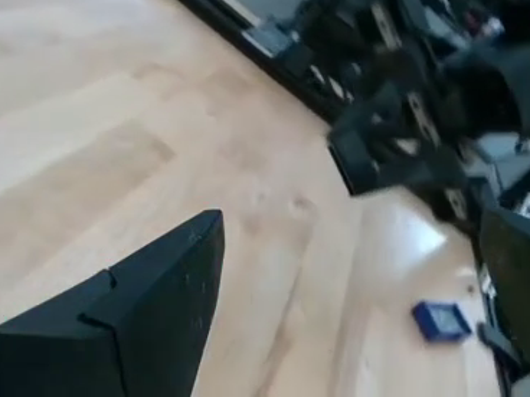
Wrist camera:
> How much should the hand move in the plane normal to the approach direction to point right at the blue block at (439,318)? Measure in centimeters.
11.4 right; 25.1 down
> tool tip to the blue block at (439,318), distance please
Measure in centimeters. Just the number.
37.8
